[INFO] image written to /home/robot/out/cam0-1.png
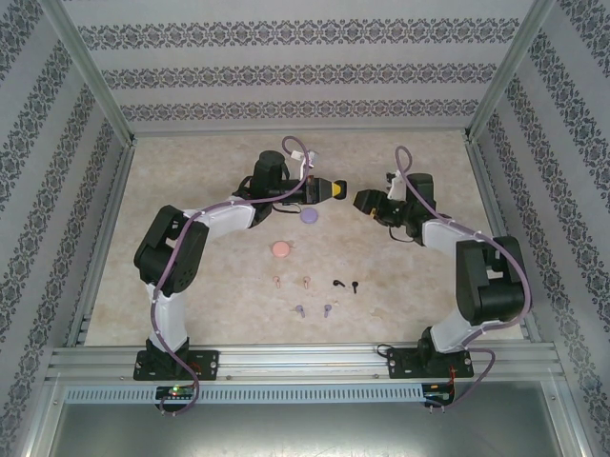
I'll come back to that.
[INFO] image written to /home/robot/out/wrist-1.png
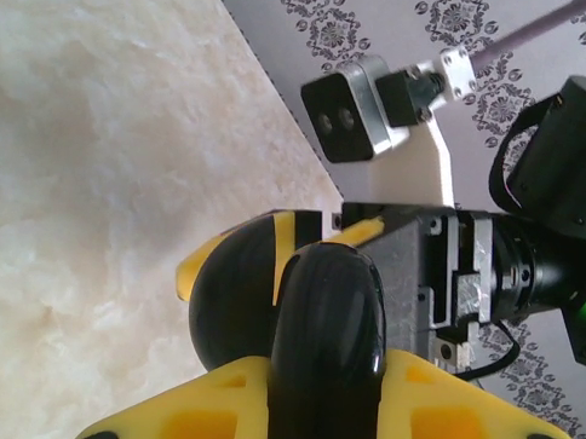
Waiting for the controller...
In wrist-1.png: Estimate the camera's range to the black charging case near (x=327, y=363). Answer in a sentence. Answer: From where the picture was taken, the black charging case near (x=327, y=363) is about 7.5 centimetres away.
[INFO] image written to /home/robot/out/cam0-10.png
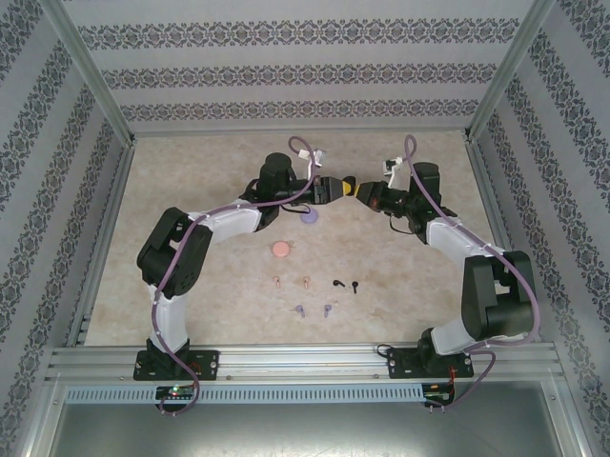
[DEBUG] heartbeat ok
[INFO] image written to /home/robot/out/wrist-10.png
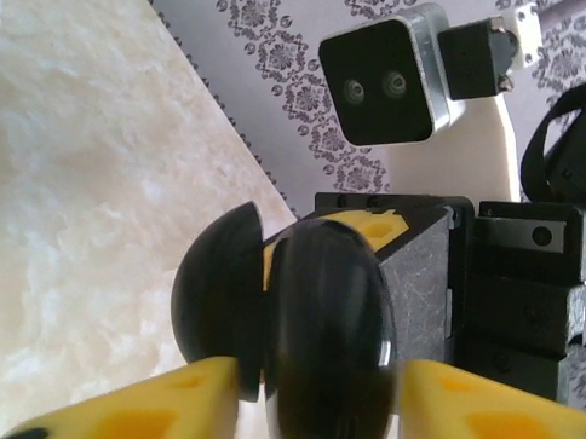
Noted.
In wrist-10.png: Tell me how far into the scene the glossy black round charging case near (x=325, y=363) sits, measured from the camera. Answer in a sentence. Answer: Along the camera's viewing axis, the glossy black round charging case near (x=325, y=363) is 8.0 centimetres out.
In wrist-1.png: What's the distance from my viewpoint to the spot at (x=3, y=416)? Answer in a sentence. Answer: The spot at (x=3, y=416) has a depth from the camera of 20.9 centimetres.
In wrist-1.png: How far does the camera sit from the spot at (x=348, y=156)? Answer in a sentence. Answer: The z-distance from the camera to the spot at (x=348, y=156) is 21.1 centimetres.
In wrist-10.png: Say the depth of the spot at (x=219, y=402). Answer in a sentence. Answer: The depth at the spot at (x=219, y=402) is 8.0 centimetres.
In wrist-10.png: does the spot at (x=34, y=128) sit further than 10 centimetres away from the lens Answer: Yes.
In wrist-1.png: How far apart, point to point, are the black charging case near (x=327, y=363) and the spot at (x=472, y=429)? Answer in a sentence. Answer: Measured in 3D, the distance from the black charging case near (x=327, y=363) to the spot at (x=472, y=429) is 2.4 centimetres.
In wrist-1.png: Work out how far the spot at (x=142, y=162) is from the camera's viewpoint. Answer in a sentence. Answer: In camera coordinates, the spot at (x=142, y=162) has a depth of 33.4 centimetres.
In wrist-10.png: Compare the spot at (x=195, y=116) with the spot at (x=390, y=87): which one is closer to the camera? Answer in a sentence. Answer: In the comparison between the spot at (x=195, y=116) and the spot at (x=390, y=87), the closer to the camera is the spot at (x=390, y=87).
